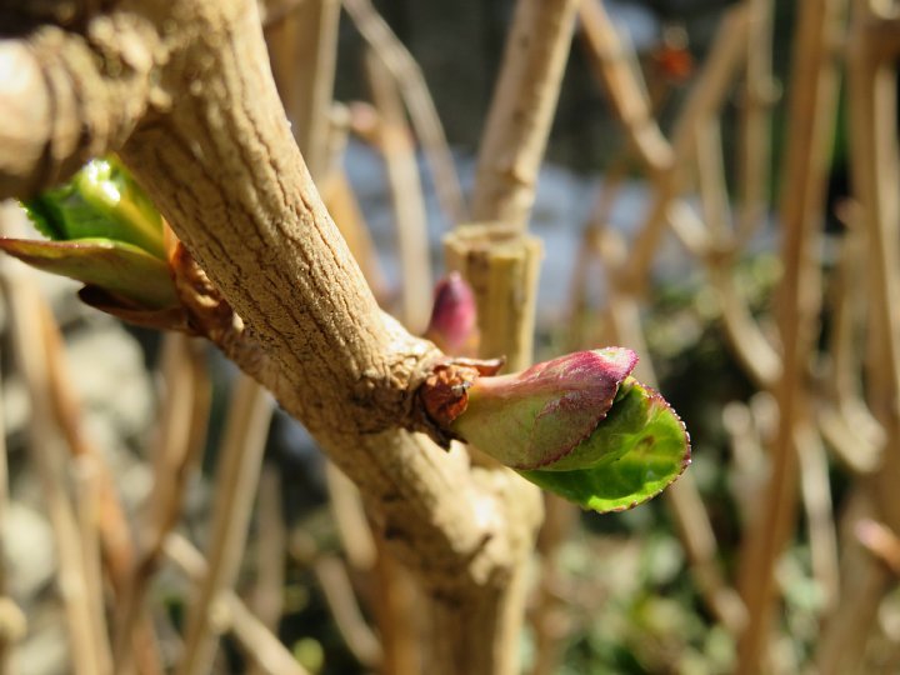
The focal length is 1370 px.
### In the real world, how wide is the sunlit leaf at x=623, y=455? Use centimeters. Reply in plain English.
I'd put it at 0.9 cm.

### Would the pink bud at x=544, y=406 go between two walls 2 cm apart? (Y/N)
Y

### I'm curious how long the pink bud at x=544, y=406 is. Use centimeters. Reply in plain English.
Around 1.7 cm, longest side.

